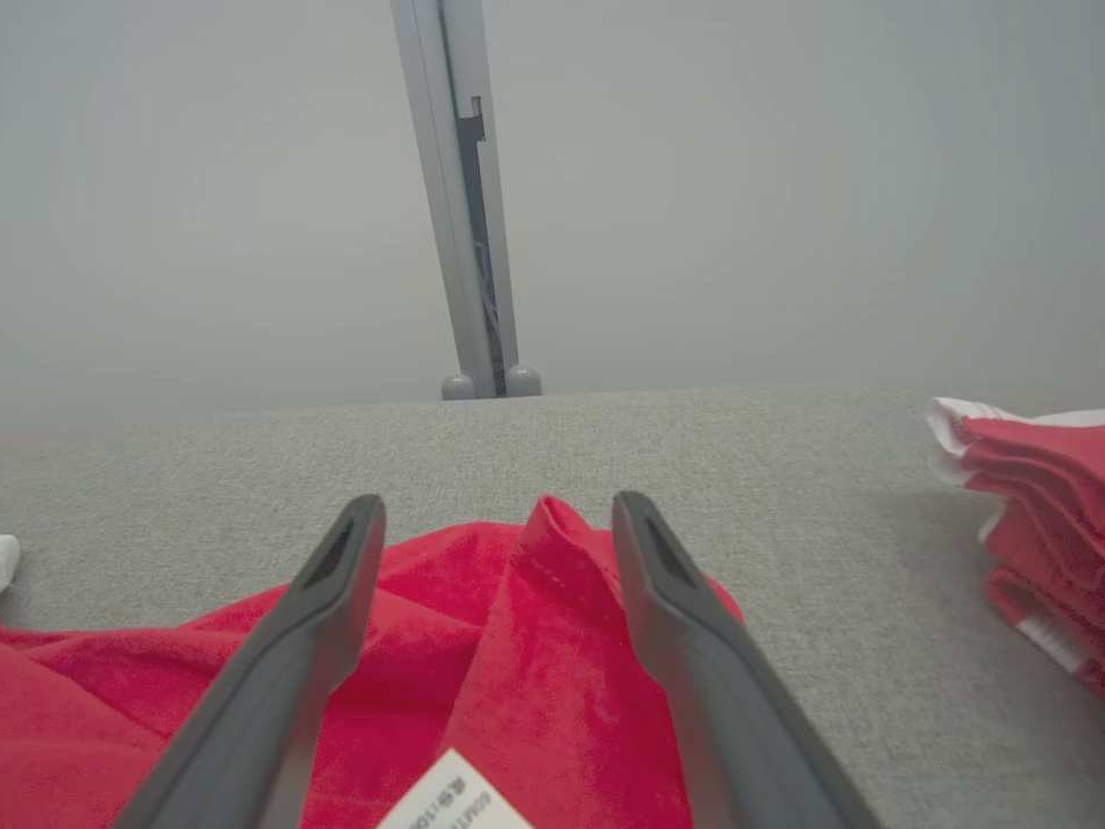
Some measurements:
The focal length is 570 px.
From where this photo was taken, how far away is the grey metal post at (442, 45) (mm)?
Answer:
479 millimeters
